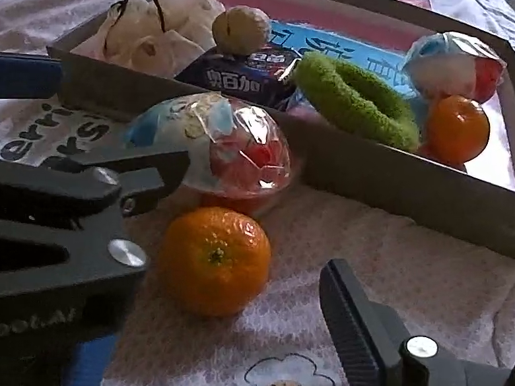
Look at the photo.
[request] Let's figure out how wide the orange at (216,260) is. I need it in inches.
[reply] 1.5 inches.
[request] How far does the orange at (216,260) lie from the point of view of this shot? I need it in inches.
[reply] 5.1 inches.
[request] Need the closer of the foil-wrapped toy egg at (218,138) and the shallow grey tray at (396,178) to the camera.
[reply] The foil-wrapped toy egg.
